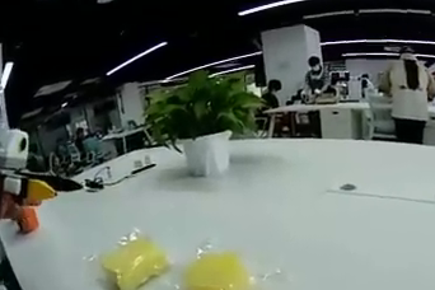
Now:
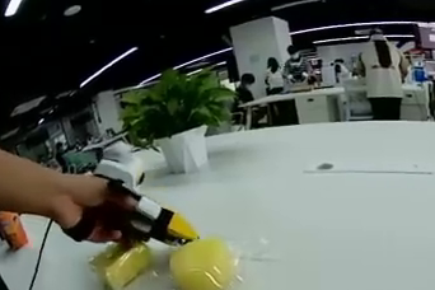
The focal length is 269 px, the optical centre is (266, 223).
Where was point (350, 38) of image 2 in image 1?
[379, 54]
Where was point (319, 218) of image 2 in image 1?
[339, 242]
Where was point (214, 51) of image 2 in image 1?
[243, 54]
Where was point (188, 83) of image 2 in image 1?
[217, 86]
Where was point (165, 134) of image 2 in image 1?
[190, 135]
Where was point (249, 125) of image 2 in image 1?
[272, 131]
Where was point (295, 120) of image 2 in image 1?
[318, 132]
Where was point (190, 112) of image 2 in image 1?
[216, 116]
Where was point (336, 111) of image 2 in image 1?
[359, 126]
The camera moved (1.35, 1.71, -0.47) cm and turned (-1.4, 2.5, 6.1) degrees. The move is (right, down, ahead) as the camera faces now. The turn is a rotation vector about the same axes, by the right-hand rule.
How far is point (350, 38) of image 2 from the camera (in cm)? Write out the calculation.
Match in image 1: (379, 54)
Lens distortion: too large to triangulate
Depth ≈ 510.8 cm
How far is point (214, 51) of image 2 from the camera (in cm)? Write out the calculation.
Match in image 1: (243, 54)
Lens distortion: too large to triangulate
Depth ≈ 511.6 cm
